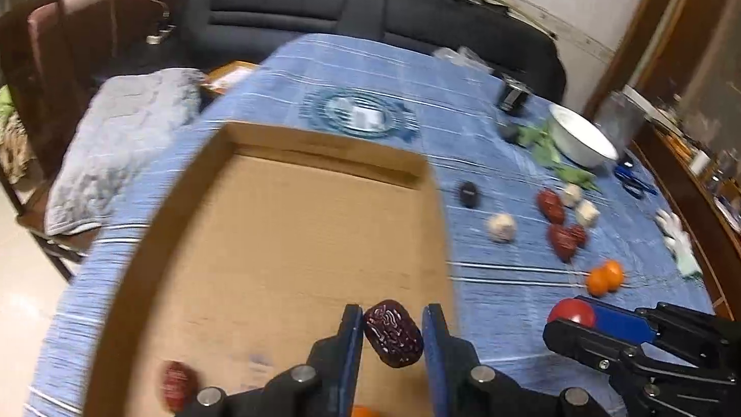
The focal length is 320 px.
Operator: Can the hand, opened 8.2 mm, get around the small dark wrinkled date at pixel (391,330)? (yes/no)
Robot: no
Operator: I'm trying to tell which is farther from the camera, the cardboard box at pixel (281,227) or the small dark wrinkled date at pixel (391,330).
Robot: I'd go with the cardboard box.
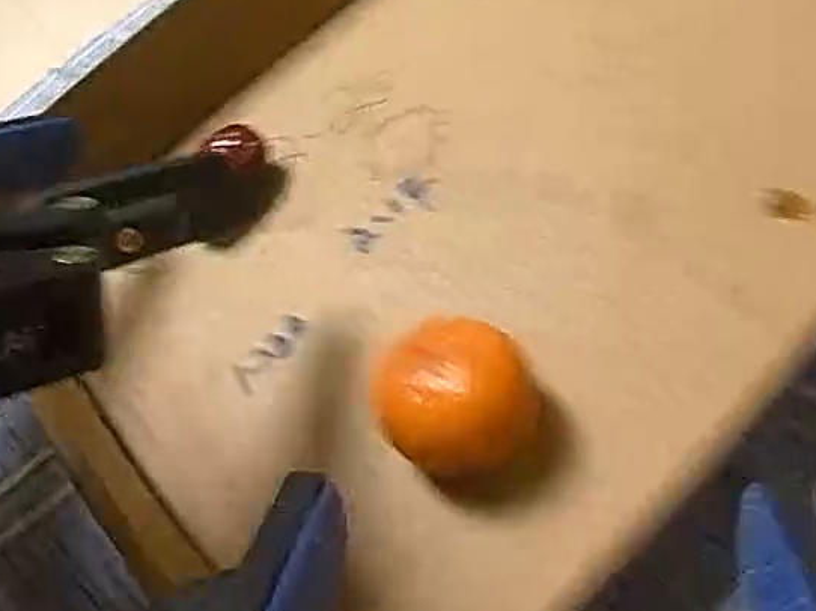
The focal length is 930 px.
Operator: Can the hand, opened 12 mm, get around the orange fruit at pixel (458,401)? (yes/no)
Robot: no
